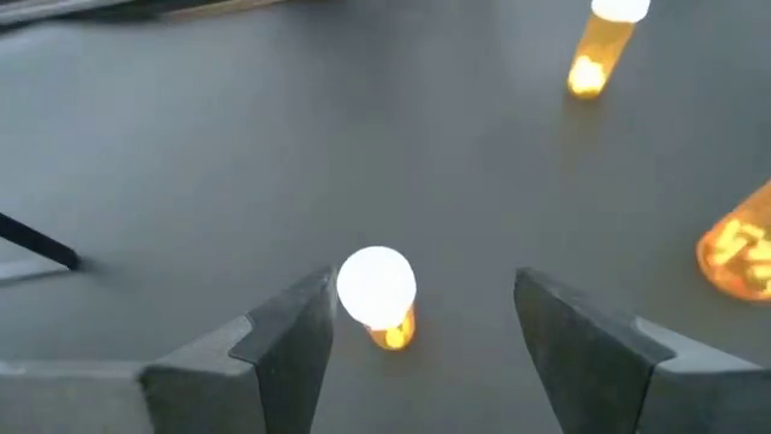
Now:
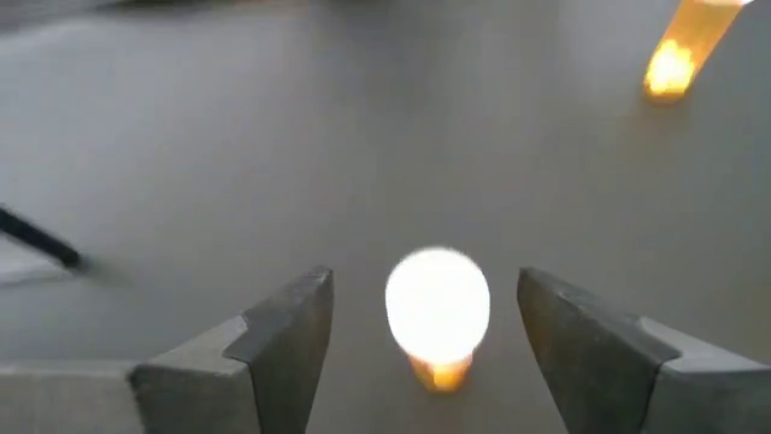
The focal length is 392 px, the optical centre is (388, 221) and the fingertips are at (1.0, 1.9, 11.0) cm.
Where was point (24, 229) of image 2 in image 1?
[21, 232]
